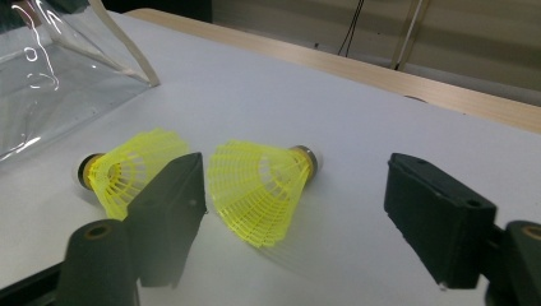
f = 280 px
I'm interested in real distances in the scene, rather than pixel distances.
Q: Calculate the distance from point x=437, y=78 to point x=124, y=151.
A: My estimate is 146.1 cm.
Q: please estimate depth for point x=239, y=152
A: Approximately 16.8 cm.
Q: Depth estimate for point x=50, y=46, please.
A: About 36.7 cm.
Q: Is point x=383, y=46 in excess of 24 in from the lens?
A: Yes
